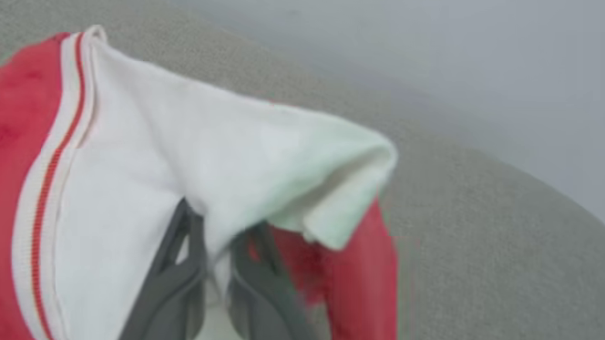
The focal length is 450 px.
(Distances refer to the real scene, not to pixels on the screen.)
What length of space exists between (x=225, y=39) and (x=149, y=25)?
0.06 metres

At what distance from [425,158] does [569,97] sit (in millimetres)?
254

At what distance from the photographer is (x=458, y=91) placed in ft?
1.77

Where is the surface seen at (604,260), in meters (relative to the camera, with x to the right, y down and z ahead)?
(0.221, 0.067, 0.370)

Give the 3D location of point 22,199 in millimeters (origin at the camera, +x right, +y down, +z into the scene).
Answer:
(-81, 8, 117)

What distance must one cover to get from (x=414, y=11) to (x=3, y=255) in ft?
1.47

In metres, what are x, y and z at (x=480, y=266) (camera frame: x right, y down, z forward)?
(0.113, 0.062, 0.311)

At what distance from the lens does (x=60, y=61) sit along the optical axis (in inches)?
5.14

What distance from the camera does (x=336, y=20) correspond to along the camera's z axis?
0.50 metres

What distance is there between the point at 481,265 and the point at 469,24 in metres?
0.26

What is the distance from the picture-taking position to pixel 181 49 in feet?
1.01

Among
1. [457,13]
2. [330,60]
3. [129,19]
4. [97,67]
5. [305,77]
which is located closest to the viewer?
[97,67]

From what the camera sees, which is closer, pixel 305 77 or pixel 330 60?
pixel 305 77

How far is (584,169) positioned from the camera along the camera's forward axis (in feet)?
1.91

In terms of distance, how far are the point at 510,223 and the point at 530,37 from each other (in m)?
0.22

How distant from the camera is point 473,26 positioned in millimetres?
475

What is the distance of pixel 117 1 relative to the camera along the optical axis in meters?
0.31

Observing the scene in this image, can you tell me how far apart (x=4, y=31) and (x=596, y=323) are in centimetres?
43.7

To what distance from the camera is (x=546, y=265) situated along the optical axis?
33.7cm

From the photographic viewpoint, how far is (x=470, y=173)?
1.183ft

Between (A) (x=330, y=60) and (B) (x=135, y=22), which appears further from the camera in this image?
(A) (x=330, y=60)

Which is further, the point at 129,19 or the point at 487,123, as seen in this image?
the point at 487,123

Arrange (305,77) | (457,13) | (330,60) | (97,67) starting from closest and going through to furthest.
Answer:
1. (97,67)
2. (305,77)
3. (457,13)
4. (330,60)
